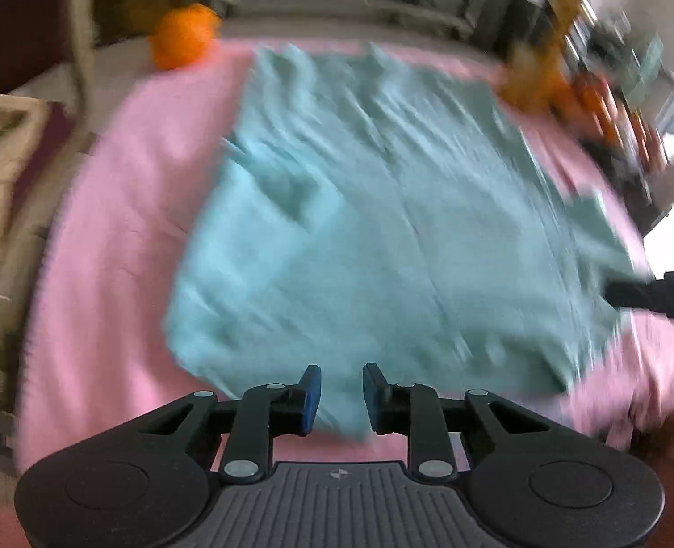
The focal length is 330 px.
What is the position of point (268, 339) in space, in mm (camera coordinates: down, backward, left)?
(39, -194, 41)

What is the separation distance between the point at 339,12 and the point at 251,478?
8.244 feet

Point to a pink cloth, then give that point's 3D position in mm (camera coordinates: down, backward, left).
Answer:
[115, 255], at (-16, -211, 168)

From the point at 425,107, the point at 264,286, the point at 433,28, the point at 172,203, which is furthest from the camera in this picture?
the point at 433,28

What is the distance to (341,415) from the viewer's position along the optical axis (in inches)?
6.85

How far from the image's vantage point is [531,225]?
0.286m

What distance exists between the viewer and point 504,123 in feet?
1.324

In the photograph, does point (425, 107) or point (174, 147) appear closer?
point (174, 147)

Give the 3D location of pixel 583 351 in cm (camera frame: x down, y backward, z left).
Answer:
(6.1, -21.5, -20.5)

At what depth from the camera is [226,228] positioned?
0.769ft

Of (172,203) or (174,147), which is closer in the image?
(172,203)

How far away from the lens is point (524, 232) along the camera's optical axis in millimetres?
279

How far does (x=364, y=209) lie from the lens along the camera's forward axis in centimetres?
26.3

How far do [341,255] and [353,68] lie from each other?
348mm

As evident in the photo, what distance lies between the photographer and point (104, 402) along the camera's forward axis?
0.154 meters

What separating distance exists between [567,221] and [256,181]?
326 mm

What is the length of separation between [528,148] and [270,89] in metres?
0.341

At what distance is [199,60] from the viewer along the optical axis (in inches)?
15.28
